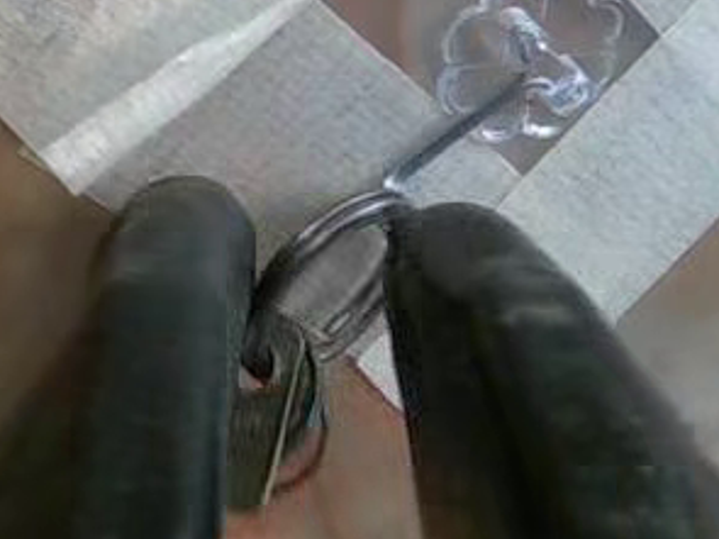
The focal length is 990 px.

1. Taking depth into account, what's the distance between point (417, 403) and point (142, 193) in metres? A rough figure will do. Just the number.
0.04
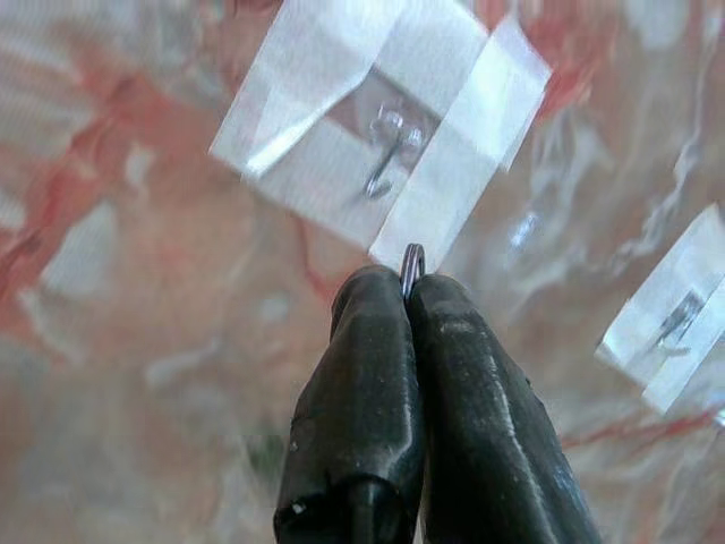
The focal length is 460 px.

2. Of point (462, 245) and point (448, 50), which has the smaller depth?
point (448, 50)
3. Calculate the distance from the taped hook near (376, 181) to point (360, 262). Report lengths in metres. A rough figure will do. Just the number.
0.03
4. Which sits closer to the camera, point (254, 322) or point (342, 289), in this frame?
point (342, 289)
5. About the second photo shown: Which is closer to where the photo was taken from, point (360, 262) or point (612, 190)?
point (360, 262)
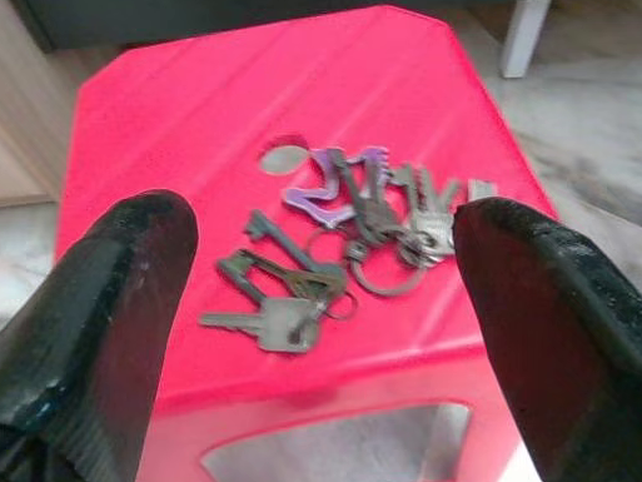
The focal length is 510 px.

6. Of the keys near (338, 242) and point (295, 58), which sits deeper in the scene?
point (295, 58)
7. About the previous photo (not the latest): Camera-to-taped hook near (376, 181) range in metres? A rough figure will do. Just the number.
0.17
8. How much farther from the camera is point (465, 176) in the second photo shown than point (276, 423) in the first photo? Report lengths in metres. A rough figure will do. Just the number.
0.05
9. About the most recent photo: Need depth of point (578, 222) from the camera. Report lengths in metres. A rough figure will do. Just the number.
0.79
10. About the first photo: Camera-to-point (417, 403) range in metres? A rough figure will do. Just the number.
0.10
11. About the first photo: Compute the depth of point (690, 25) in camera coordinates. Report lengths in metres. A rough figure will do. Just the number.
0.12
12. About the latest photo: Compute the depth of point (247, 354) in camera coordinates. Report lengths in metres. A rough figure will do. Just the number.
0.21
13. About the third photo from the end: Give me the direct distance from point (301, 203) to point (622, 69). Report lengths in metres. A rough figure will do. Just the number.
0.04
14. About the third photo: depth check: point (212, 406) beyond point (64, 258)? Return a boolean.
true
